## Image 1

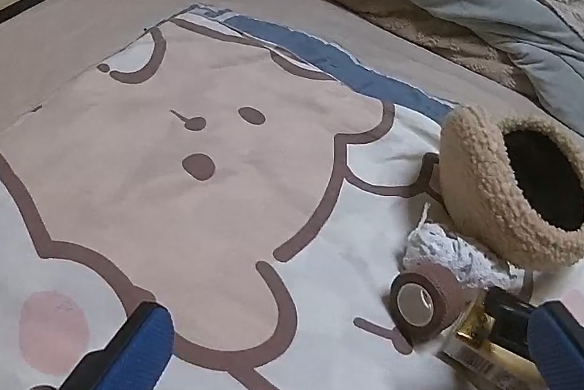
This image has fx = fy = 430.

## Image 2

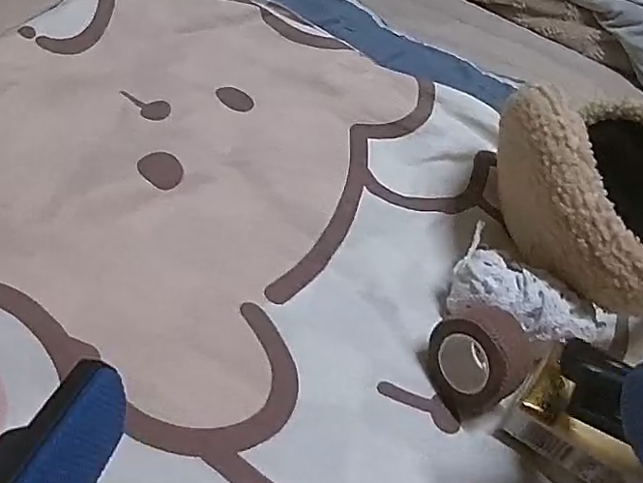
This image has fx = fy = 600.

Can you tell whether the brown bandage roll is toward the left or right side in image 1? right
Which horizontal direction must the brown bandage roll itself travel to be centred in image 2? left
